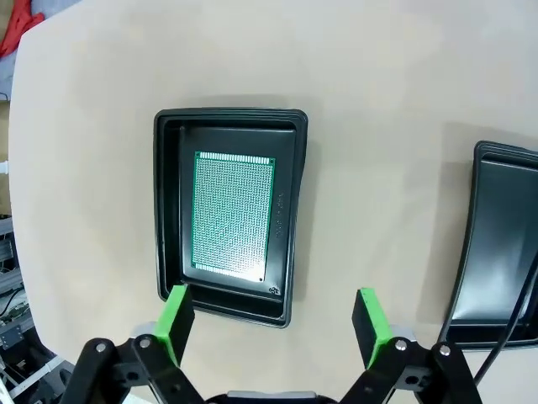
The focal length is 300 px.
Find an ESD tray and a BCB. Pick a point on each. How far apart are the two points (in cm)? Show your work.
ESD tray: pixel (166, 253), depth ≈ 28.7 cm
BCB: pixel (231, 215), depth ≈ 28.4 cm
Difference across the image ≈ 7.7 cm
Depth difference = 28.7 - 28.4 = 0.3 cm
Total distance = √(difference across the image² + depth difference²) = √(7.7² + 0.3²) = 7.7 cm
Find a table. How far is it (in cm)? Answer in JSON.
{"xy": [378, 76], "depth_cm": 23.0}
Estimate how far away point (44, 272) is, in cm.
38.6
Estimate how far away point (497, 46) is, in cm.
19.3
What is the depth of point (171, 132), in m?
0.267
